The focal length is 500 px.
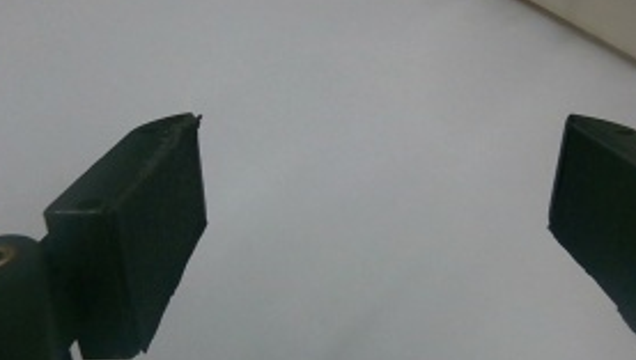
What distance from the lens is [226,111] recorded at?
28.5 cm

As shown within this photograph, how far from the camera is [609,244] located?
0.281 feet

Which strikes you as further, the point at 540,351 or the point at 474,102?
the point at 474,102

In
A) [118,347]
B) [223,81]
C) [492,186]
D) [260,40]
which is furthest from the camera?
[260,40]

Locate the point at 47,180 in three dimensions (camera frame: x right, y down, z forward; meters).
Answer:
(-0.129, 0.000, 0.246)

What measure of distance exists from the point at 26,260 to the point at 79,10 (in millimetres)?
317

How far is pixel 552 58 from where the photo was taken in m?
0.344

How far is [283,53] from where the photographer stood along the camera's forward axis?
0.323 m

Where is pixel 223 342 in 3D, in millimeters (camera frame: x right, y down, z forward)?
(-37, 65, 202)

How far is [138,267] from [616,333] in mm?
221

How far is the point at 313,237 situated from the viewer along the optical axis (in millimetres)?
237

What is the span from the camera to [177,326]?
0.205m

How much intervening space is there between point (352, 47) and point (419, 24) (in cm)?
6.0

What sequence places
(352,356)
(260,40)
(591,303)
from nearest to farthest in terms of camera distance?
(352,356)
(591,303)
(260,40)

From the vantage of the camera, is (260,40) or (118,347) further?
(260,40)

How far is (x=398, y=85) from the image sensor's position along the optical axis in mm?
311

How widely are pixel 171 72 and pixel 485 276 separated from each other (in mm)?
213

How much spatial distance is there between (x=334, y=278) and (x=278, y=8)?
21.7 centimetres

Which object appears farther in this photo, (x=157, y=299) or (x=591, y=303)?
(x=591, y=303)

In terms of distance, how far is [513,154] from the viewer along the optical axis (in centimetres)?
27.9

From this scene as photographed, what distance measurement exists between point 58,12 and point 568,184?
0.342 metres

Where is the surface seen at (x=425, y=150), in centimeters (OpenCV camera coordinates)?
(6.1, -1.7, 27.8)

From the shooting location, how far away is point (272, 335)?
20.5 cm
